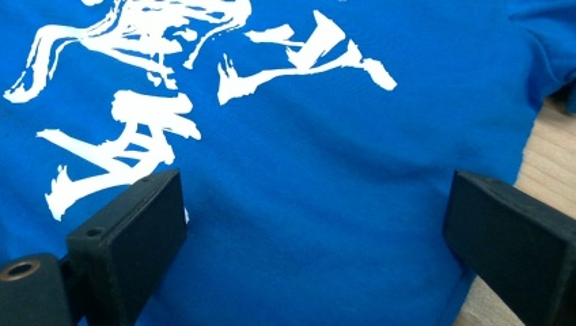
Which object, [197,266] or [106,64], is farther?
[106,64]

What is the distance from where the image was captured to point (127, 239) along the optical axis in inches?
2.48

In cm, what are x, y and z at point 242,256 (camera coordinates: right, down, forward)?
(-1.4, 2.8, 9.1)

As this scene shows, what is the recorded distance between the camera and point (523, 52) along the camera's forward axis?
0.105m

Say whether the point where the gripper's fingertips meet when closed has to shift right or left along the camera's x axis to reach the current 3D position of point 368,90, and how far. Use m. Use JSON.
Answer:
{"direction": "right", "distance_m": 0.022}

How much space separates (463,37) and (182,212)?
12.3cm

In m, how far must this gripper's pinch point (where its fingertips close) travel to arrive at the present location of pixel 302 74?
0.044

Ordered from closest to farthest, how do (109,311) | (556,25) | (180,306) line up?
(109,311), (180,306), (556,25)

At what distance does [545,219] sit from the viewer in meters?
0.062

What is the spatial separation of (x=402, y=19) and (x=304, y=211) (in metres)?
0.093

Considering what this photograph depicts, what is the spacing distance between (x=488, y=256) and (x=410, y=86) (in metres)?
0.063

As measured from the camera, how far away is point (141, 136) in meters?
0.108

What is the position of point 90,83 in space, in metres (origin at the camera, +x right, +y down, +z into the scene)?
(-0.081, -0.033, 0.121)

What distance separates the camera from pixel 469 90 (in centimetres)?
10.3

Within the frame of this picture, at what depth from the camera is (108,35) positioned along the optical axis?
134 millimetres

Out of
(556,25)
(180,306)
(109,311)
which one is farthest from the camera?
(556,25)

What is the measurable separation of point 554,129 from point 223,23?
5.67 inches

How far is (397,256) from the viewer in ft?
0.289

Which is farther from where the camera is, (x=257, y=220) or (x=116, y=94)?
(x=116, y=94)

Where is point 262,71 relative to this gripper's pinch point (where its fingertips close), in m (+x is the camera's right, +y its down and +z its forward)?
(-0.019, -0.045, 0.006)

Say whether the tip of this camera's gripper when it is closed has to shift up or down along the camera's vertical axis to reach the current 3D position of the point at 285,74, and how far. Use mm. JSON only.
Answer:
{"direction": "up", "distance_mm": 44}

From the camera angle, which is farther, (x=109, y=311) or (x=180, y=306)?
(x=180, y=306)

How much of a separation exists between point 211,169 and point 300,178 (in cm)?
3.1

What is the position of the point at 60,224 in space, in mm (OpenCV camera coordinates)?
(-75, 20, 97)

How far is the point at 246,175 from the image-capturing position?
99 mm

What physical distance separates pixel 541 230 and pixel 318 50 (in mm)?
95

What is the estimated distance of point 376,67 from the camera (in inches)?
4.56
